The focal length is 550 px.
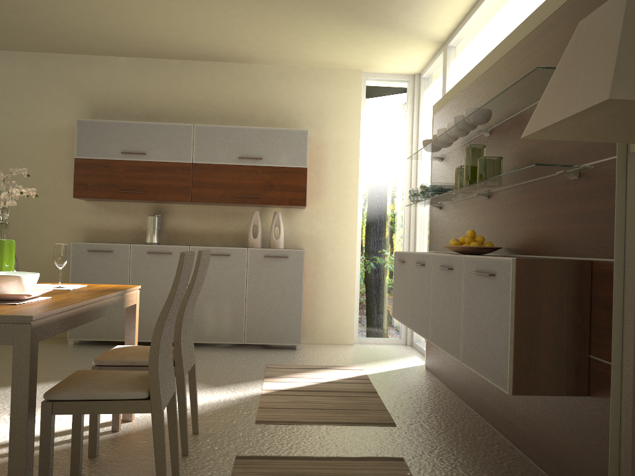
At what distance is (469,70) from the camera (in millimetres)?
4469

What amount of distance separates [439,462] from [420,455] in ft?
0.38

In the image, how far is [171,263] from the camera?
5495 mm

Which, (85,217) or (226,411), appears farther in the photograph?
(85,217)

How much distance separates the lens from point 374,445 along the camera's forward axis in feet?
9.65

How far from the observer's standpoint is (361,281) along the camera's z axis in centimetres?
607

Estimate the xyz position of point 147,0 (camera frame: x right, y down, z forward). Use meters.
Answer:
(-1.38, -1.92, 4.45)

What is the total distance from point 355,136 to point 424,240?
1346 millimetres

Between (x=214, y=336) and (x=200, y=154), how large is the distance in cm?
183

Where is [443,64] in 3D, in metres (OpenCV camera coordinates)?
(1.18, -1.63, 5.17)

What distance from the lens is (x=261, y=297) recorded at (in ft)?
18.2

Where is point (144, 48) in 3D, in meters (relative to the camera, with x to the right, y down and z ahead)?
(-1.74, -1.91, 5.54)

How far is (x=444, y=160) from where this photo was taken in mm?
4509

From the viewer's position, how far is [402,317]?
14.2 ft

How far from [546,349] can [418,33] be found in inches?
138

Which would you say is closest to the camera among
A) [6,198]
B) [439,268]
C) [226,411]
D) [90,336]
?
[6,198]

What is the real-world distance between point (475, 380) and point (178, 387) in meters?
1.97

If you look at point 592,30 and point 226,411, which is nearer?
point 592,30

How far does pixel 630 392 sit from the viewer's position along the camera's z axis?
5.15 ft

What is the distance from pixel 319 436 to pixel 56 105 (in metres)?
4.61

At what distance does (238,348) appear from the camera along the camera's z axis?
557 cm

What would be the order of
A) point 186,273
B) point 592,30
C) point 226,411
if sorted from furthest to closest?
point 226,411 → point 186,273 → point 592,30

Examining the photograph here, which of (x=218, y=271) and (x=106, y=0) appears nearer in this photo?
(x=106, y=0)
